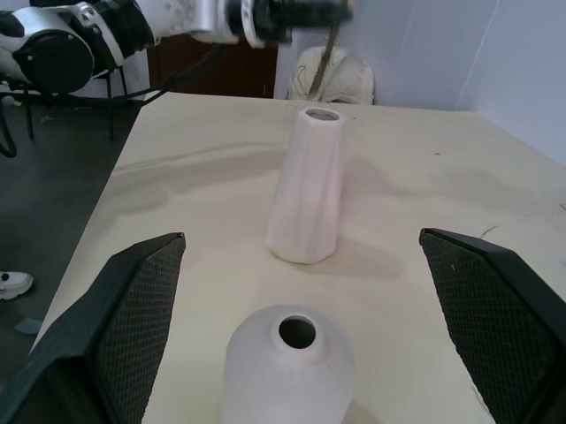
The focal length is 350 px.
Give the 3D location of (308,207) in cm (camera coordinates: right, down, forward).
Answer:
(2.7, -0.4, 31.7)

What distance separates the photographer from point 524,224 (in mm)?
451

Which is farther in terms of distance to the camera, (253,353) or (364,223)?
(364,223)

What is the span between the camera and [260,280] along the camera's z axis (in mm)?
327

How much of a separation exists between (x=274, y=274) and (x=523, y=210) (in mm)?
381

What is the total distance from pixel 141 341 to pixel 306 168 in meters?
0.243

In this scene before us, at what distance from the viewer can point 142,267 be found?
74 mm

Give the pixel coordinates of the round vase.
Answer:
(287, 372)

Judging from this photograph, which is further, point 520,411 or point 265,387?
point 265,387

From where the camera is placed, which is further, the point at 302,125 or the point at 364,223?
the point at 364,223

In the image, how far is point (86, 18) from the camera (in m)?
0.312

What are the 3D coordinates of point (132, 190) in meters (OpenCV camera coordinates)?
(-0.176, -0.026, 0.418)

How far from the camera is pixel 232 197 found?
0.426 meters

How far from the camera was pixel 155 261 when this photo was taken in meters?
0.081

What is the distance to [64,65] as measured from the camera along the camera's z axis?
0.987 feet

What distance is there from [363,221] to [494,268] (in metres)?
0.346

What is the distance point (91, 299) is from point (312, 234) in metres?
0.276

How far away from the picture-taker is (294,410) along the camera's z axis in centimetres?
16.0
